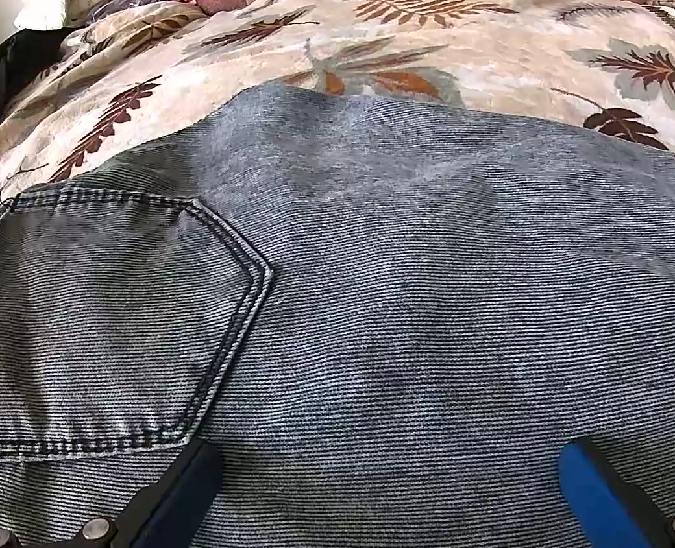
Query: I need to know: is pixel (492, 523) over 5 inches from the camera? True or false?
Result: false
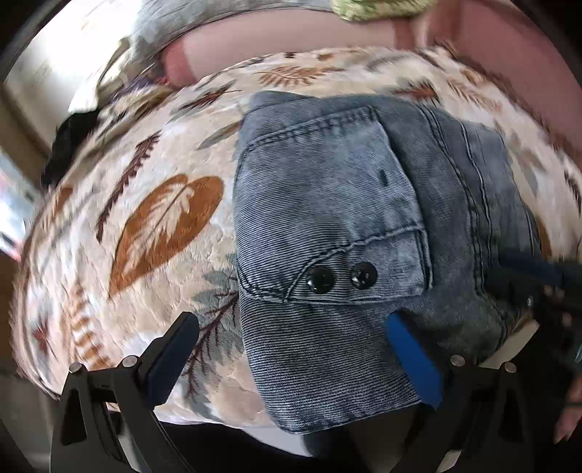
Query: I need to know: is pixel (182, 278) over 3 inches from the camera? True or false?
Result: true
